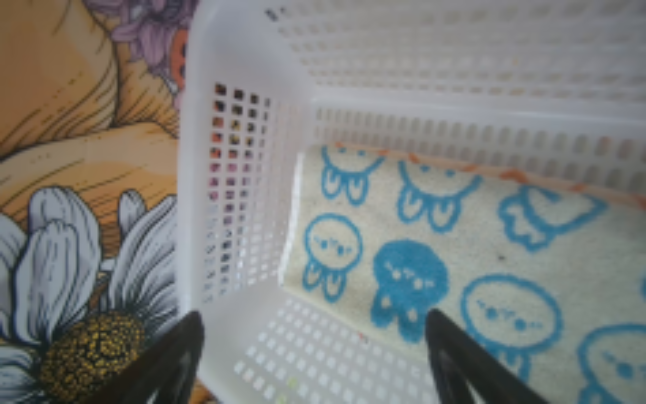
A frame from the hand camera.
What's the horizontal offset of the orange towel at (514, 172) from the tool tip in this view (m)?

right 0.133 m

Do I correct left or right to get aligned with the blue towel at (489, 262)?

right

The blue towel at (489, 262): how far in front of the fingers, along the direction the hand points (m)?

~0.045 m

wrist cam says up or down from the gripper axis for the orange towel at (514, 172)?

up

